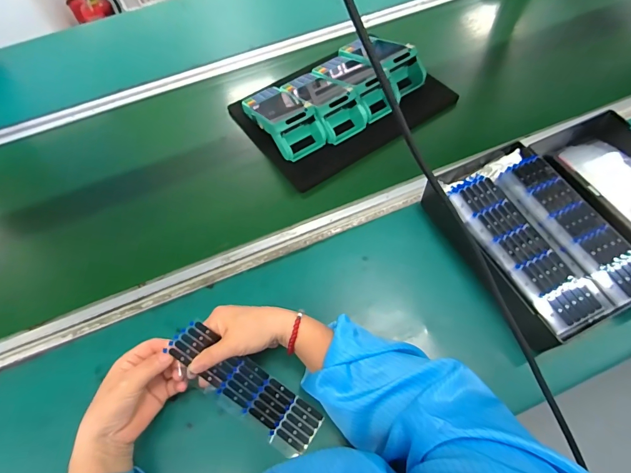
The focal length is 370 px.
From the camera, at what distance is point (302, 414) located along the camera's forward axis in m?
0.421

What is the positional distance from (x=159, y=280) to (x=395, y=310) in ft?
1.097

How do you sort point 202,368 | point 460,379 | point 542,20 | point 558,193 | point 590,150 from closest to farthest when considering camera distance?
point 460,379 < point 202,368 < point 558,193 < point 590,150 < point 542,20

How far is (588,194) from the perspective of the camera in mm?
464

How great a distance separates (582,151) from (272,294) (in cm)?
50.5

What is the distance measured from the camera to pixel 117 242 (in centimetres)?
60.1

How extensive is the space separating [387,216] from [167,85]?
51.6 centimetres

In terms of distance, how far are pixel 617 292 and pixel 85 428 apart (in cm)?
58.1

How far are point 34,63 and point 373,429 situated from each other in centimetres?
111.9

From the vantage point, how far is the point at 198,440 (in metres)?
0.415

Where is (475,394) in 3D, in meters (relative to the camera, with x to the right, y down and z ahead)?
(0.152, 0.151, 0.350)

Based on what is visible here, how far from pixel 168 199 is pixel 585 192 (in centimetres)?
60.3

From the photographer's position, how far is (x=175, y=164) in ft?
2.022

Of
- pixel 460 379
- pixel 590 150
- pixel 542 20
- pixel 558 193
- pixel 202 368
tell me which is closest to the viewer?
pixel 460 379

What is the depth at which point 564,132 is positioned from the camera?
574 mm

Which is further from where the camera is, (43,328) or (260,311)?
(43,328)

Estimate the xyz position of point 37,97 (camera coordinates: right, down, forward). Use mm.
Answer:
(-715, -356, 926)

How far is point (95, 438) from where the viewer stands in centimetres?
35.2

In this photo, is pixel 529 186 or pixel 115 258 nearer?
pixel 529 186

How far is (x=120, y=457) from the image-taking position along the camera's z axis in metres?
0.364

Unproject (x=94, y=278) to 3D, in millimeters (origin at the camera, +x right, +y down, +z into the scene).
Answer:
(-365, 70, 592)

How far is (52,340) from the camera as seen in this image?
47.5cm

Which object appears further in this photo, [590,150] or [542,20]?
[542,20]
